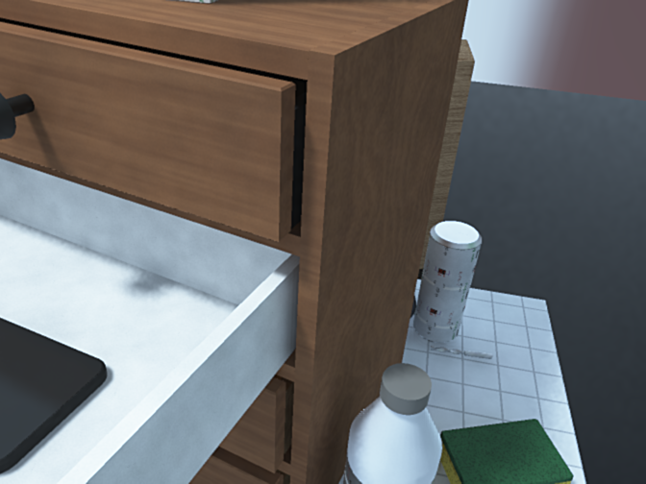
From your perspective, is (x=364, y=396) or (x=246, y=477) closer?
(x=246, y=477)

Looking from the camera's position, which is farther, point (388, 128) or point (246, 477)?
point (246, 477)

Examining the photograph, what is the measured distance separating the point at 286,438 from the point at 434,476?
9.9 cm

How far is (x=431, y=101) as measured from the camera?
0.384m

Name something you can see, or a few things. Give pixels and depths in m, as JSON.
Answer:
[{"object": "can", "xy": [446, 280], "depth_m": 0.576}, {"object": "bottle", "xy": [395, 433], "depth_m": 0.335}]

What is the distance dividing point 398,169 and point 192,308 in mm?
160

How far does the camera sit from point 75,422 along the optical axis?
27.6cm

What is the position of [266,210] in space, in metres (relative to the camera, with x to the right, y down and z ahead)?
(-0.026, -0.015, 0.258)

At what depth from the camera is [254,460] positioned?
0.363m

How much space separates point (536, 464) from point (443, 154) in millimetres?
1619

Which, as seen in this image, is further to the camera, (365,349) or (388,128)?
(365,349)

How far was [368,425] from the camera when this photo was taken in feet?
1.141

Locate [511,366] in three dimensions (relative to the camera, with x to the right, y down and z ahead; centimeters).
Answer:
(20.6, 13.6, 60.1)

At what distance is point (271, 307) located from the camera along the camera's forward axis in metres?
0.284

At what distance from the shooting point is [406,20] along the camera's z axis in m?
0.292

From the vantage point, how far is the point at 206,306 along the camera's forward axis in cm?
35.7

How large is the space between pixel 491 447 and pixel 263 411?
24.4cm

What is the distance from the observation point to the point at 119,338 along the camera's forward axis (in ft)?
1.076
